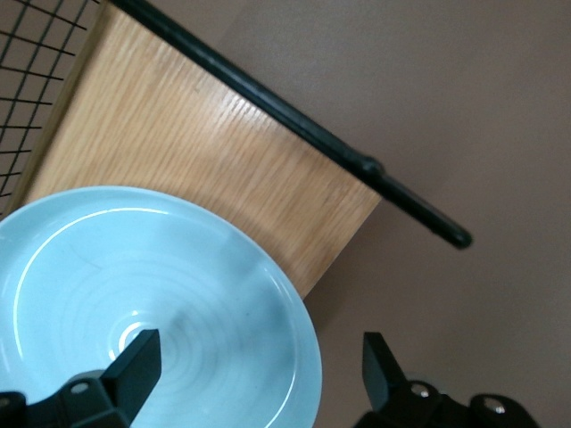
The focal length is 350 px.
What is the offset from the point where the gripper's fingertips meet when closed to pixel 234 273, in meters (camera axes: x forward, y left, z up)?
(0.001, 0.015, 0.032)

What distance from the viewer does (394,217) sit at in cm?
32.4

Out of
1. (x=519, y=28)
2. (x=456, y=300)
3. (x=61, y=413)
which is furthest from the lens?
(x=456, y=300)

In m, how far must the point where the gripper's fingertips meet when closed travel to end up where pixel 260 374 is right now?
0.026

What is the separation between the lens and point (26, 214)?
0.150 meters

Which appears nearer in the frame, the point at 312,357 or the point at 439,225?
the point at 312,357

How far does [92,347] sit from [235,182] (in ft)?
0.381

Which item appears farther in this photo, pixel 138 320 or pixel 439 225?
pixel 439 225

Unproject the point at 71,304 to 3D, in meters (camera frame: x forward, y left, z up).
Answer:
(0.174, 0.110, -0.045)

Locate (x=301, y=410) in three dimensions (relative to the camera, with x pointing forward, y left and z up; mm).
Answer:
(172, -7, -98)

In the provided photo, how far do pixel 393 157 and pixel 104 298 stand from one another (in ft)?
0.826

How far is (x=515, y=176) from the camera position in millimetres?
308

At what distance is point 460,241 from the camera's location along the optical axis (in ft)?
0.973

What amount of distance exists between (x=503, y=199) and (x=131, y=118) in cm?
31.2

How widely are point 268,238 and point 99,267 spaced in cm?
8.5

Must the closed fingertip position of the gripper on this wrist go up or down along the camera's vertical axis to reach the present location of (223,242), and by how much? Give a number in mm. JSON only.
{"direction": "up", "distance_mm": 47}

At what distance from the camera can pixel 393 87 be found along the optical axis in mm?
298

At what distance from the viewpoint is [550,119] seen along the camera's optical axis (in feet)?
0.966

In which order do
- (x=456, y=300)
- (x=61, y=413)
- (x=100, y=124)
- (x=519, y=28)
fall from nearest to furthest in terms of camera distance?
(x=61, y=413) < (x=100, y=124) < (x=519, y=28) < (x=456, y=300)

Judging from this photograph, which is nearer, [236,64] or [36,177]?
[36,177]

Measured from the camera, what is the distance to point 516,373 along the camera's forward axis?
35.2 cm

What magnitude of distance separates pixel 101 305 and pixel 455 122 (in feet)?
0.988

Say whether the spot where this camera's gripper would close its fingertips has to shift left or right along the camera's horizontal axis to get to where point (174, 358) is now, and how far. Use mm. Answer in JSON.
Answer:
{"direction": "left", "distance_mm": 48}

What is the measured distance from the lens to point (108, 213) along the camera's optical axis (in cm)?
16.0

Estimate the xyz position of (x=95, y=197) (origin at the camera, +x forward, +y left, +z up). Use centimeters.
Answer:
(15.6, 8.7, 0.8)

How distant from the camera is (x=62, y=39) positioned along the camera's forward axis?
12.14 inches

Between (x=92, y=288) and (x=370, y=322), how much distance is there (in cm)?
26.6
